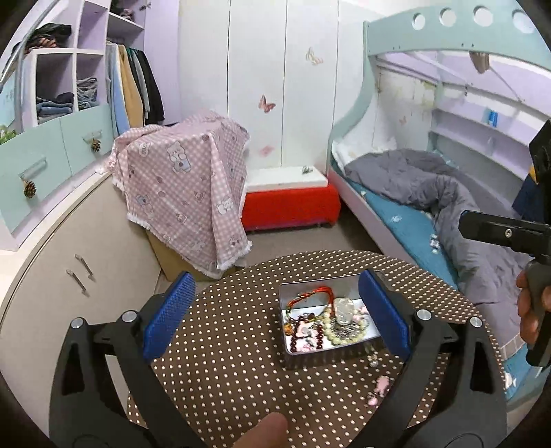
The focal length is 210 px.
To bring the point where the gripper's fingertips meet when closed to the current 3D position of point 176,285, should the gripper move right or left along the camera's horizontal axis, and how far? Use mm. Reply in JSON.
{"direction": "left", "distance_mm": 49}

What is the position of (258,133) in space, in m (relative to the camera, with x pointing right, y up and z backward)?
(-0.130, 0.580, -1.478)

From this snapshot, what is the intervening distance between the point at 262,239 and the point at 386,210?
0.85 metres

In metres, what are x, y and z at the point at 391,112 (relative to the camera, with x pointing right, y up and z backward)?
(0.981, 0.860, -1.483)

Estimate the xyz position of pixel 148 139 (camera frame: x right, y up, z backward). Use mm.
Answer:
(-564, 325, -776)

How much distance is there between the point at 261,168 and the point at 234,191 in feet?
1.83

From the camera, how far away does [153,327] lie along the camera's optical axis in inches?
2.46

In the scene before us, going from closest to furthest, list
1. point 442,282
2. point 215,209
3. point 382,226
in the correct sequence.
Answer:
1. point 442,282
2. point 215,209
3. point 382,226

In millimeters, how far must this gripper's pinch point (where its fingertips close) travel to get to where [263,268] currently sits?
234

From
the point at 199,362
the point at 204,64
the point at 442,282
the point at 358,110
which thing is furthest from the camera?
the point at 358,110

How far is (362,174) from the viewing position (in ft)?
4.20

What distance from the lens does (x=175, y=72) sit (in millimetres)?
1073

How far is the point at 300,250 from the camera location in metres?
1.40

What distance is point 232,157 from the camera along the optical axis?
3.884 ft

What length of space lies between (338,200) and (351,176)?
207mm

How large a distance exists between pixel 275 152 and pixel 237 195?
1.777 feet

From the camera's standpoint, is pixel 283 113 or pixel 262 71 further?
pixel 283 113

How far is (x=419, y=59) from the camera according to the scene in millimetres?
892

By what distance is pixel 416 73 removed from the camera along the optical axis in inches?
49.99

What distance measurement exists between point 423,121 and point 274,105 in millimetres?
1422

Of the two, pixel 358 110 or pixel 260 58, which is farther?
pixel 358 110

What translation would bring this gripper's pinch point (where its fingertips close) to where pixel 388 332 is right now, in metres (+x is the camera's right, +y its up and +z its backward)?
(0.048, -0.016, 0.060)

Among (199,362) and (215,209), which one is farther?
(215,209)

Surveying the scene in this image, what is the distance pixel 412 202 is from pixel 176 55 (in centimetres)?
174.3

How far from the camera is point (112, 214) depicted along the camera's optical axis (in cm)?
68.4

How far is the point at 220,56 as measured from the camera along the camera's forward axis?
1123 millimetres

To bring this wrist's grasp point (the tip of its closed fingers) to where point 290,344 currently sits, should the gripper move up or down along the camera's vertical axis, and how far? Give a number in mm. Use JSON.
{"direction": "down", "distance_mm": 131}
